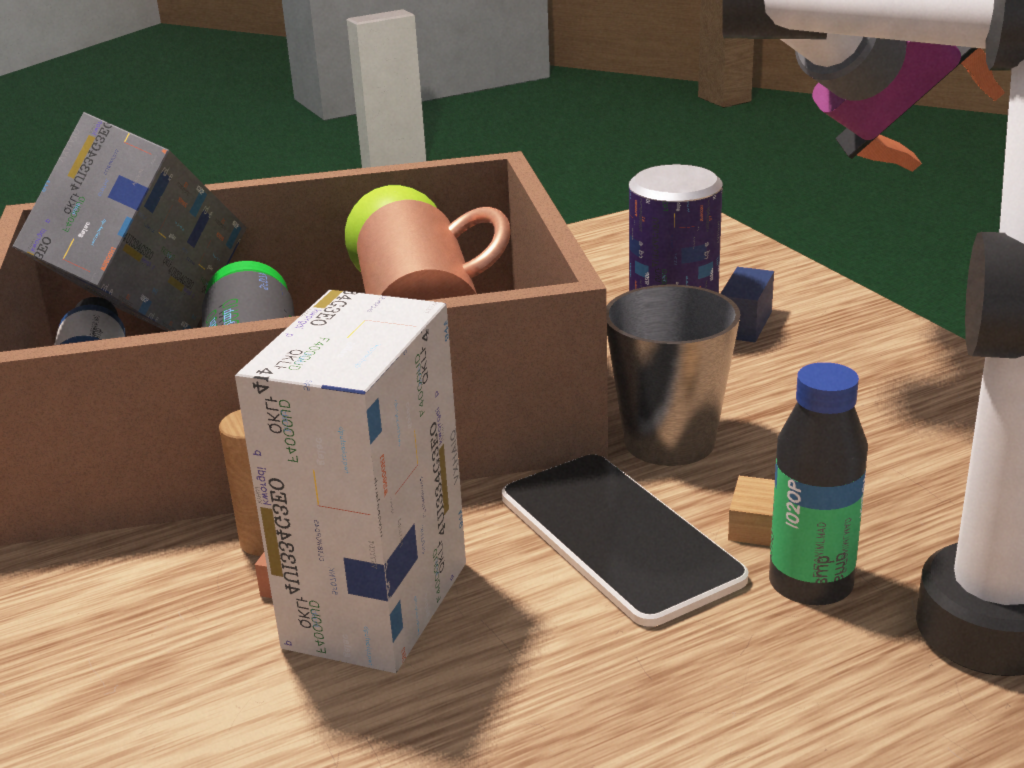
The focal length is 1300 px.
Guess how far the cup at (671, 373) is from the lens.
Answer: Relative to the camera, the cup at (671, 373) sits at a depth of 779 millimetres.
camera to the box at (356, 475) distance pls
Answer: The estimated depth of the box at (356, 475) from the camera is 607 millimetres.
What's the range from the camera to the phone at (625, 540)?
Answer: The distance from the camera to the phone at (625, 540) is 740 millimetres.
